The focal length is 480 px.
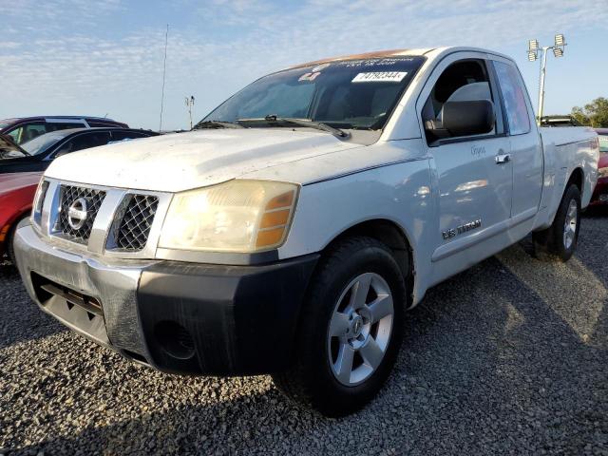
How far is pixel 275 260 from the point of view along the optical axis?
1.71 metres

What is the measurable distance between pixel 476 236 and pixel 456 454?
1.39 m

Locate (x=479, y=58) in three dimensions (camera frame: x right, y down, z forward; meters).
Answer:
(1.20, -1.16, 3.29)

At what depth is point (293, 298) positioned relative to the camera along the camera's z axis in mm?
1740

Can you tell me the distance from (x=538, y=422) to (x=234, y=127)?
2.21 metres

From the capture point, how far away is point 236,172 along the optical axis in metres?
1.84

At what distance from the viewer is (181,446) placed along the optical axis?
6.37 feet

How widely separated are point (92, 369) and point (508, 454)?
204 cm

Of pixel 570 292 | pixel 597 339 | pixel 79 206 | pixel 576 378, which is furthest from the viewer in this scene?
pixel 570 292

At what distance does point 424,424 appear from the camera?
2.10 m

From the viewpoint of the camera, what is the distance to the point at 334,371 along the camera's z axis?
2.01m

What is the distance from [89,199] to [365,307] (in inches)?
50.1

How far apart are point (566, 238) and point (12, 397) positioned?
14.9ft

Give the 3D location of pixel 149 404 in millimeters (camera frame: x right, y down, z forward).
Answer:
(-718, 819, 2234)

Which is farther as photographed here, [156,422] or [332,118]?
[332,118]

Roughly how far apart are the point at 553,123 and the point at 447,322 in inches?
275

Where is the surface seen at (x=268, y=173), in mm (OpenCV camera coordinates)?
(-137, -209, 1843)

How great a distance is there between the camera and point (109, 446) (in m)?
1.94

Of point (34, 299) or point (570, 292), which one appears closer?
point (34, 299)

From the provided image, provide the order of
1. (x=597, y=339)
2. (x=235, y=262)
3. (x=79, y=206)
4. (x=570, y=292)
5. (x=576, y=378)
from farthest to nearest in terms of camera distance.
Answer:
(x=570, y=292) > (x=597, y=339) > (x=576, y=378) > (x=79, y=206) > (x=235, y=262)

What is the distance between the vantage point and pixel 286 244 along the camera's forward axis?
1735mm

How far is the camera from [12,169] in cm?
479

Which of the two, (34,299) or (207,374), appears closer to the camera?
(207,374)
